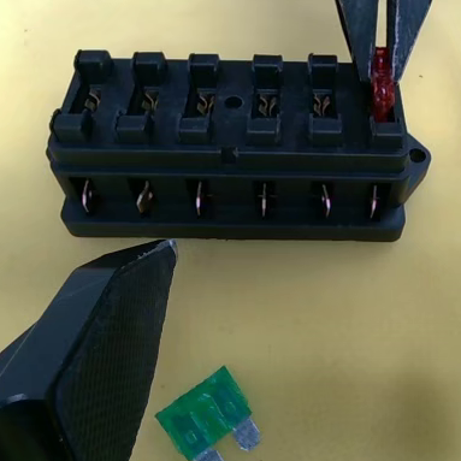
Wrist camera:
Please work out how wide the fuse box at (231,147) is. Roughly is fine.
51 millimetres.
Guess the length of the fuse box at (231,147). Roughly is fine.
104 millimetres.
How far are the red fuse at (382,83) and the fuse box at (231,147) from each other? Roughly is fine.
42 millimetres.
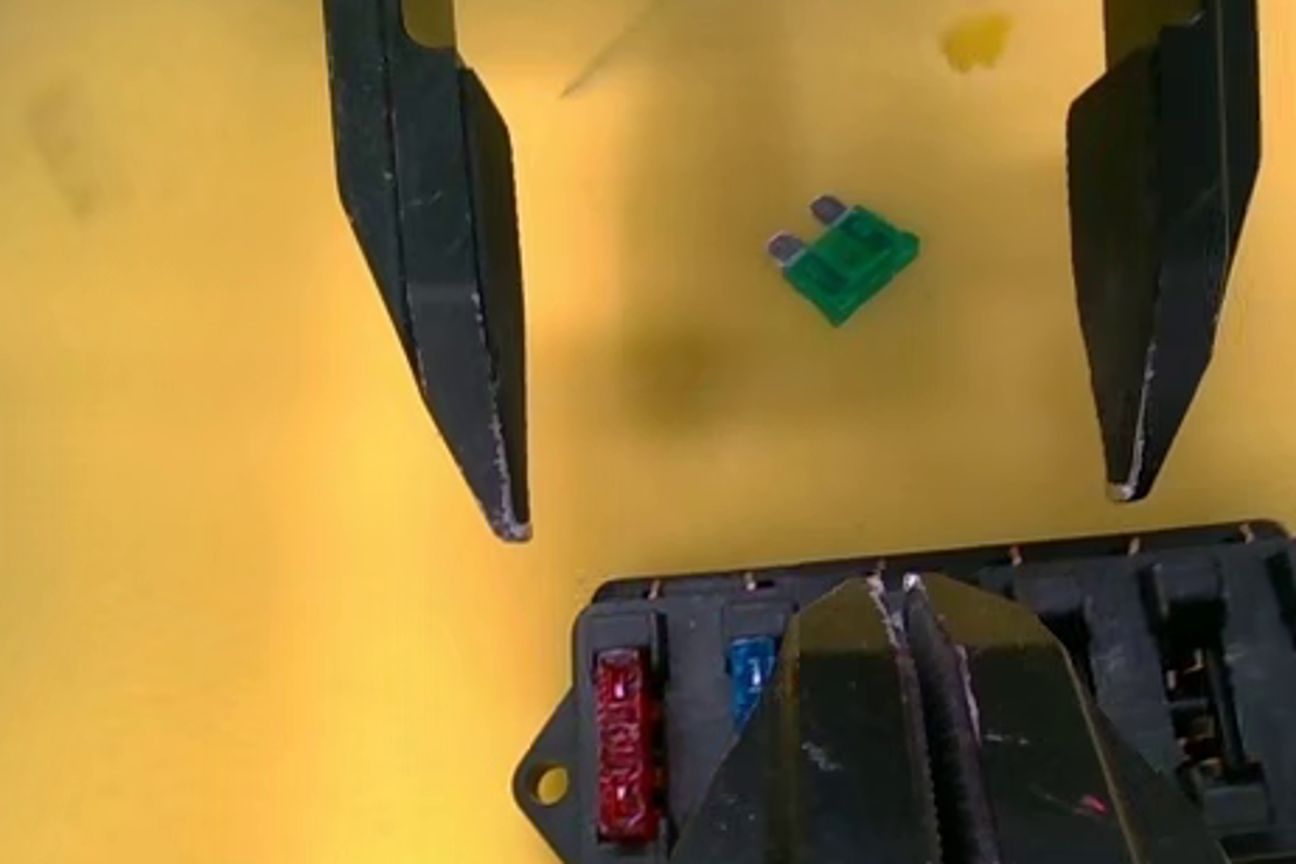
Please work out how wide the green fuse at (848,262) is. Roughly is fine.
18 millimetres.
